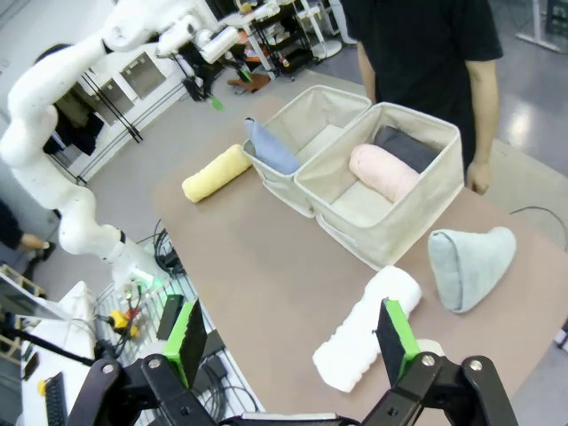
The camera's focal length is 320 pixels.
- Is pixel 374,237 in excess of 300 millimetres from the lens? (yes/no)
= yes
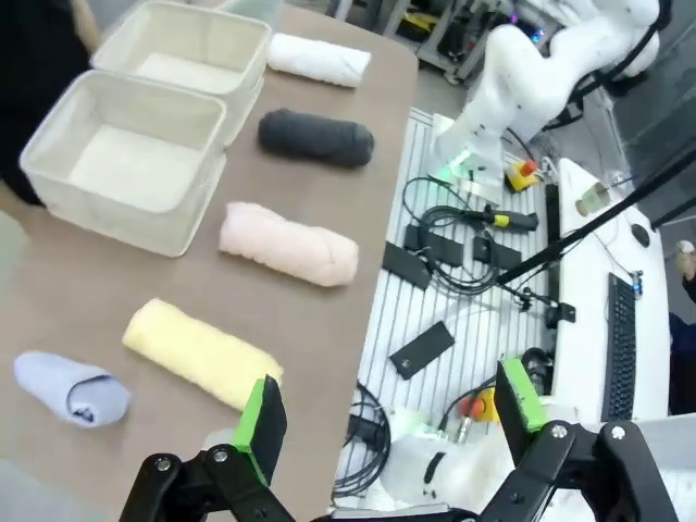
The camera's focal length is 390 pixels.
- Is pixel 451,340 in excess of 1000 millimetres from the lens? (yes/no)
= no
